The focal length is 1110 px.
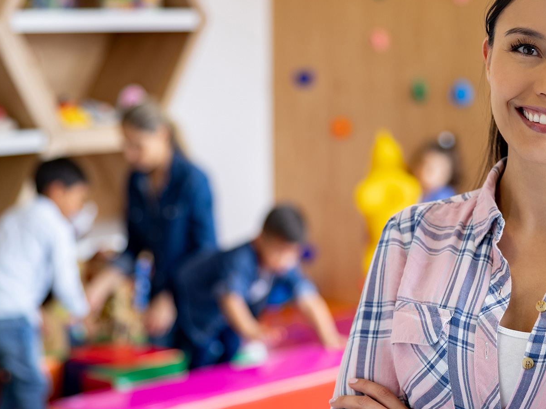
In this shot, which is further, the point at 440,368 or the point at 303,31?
the point at 303,31

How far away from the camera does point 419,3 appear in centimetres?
518

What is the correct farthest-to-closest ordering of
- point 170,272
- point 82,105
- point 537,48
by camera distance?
point 82,105 → point 170,272 → point 537,48

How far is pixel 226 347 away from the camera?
12.4 ft

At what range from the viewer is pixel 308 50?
18.8ft

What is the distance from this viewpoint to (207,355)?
3.75 metres

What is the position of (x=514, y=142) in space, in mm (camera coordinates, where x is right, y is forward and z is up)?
(268, 1223, 69)

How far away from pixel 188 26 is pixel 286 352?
1.87 meters

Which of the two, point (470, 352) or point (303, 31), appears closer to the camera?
point (470, 352)

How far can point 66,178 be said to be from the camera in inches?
145

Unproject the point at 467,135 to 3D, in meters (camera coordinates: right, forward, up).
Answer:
(0.89, 5.05, 0.32)

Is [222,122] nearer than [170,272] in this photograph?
No

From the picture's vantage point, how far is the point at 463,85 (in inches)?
197

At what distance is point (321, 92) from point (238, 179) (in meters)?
0.65

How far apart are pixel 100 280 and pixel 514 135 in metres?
3.08

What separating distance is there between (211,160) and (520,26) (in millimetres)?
4577

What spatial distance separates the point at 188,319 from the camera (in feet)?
12.2

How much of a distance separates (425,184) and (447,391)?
12.0 feet

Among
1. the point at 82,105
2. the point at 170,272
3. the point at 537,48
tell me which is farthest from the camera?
the point at 82,105

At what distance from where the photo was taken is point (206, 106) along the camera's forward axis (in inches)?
225

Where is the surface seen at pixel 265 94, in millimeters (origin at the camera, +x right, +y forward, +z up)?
(-39, 5980, 592)

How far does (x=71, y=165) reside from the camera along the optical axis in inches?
147

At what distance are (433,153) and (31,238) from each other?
6.39 ft
